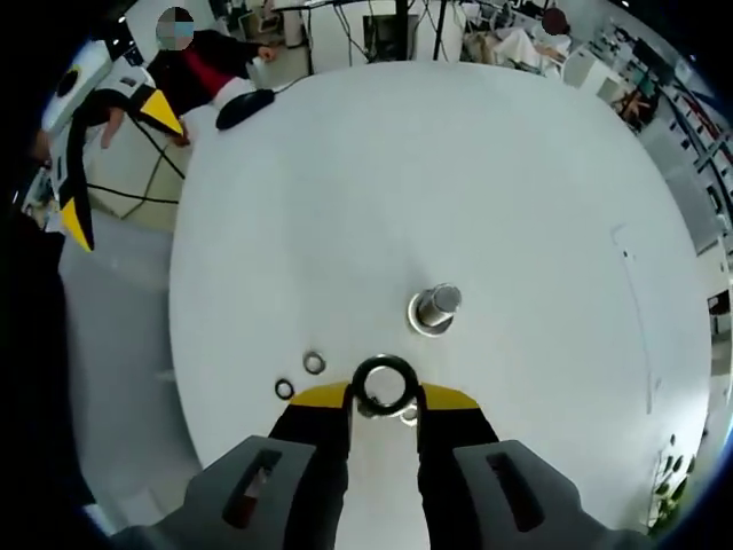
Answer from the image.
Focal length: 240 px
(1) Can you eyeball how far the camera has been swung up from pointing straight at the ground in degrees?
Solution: 18 degrees
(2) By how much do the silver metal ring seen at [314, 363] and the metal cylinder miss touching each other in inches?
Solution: 3 in
